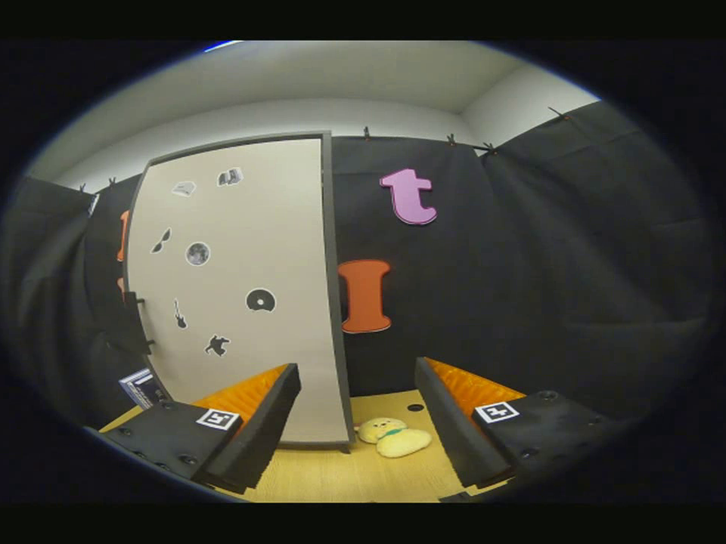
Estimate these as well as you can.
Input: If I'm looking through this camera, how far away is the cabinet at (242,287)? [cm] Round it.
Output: Approximately 38 centimeters.
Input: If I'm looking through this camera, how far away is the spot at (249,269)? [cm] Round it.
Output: 38 centimeters or so.
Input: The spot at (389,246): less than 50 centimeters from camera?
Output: nope
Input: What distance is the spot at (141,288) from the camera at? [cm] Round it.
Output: Estimated at 35 centimeters.
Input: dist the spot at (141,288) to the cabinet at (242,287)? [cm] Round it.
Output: Looks like 24 centimeters.
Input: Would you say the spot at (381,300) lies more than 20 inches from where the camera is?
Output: yep
